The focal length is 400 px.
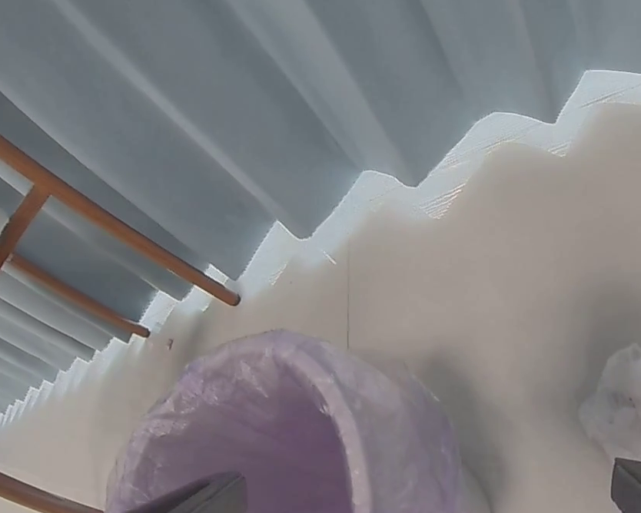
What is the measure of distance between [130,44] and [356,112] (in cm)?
29.9

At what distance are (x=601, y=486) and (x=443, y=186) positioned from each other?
47.0cm

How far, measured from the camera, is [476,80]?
52.5 cm

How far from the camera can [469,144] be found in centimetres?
59.9

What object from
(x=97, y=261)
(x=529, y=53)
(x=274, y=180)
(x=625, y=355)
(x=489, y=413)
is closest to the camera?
(x=625, y=355)

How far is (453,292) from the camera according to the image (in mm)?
473

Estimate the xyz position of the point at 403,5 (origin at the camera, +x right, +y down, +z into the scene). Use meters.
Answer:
(0.090, -0.322, 0.457)

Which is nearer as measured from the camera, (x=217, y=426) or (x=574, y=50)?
(x=217, y=426)

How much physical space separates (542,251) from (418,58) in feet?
1.00

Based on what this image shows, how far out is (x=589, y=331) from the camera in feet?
1.09

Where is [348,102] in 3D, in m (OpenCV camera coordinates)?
(0.031, -0.204, 0.515)

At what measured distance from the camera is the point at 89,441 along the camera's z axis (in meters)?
0.91

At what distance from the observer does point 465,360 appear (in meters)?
0.41

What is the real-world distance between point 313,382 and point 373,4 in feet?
1.44

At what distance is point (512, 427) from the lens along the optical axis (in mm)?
334

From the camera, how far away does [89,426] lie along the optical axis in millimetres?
951

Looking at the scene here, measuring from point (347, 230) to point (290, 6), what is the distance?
0.37 metres

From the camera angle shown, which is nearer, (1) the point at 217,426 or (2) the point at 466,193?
(1) the point at 217,426

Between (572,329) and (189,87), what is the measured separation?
54.3 cm

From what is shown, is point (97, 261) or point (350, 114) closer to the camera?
point (350, 114)

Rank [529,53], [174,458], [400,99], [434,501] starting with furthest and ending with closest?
[400,99] → [529,53] → [174,458] → [434,501]

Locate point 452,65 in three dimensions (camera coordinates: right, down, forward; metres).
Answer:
(0.176, -0.278, 0.521)

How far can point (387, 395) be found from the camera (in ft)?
0.69
